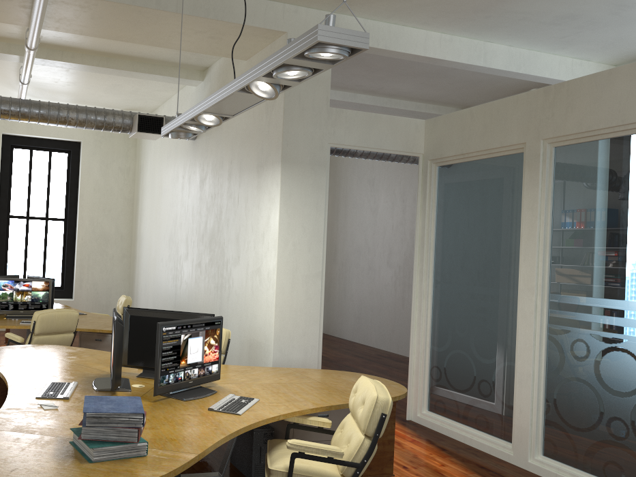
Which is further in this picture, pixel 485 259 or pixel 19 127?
pixel 19 127

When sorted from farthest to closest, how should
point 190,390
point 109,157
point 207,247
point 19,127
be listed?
point 109,157 > point 19,127 > point 207,247 > point 190,390

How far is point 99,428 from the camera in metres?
2.90

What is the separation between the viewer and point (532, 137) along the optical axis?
6.04 m

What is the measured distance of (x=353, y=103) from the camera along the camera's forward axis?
10.1 meters

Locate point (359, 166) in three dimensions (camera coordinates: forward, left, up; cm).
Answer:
(1366, -86, 156)

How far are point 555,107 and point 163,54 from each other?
4.80 meters

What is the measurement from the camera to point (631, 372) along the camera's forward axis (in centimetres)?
523

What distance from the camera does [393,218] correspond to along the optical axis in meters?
12.5

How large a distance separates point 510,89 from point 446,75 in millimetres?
1285

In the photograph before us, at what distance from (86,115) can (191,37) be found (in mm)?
2385

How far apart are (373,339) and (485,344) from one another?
6.52m

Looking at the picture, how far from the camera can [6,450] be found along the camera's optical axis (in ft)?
9.19

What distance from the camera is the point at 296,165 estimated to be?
255 inches

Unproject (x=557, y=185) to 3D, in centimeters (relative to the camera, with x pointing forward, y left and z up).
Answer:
(589, -204, 47)

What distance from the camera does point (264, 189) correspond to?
6.71 metres

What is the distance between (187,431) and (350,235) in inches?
415

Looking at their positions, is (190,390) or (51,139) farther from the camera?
(51,139)

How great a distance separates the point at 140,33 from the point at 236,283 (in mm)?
3071

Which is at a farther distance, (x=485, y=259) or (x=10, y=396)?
(x=485, y=259)

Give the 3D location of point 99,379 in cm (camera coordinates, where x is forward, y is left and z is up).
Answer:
(449, 168, -110)

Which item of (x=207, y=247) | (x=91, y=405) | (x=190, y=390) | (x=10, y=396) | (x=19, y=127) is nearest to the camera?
(x=91, y=405)

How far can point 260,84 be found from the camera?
3.94 meters
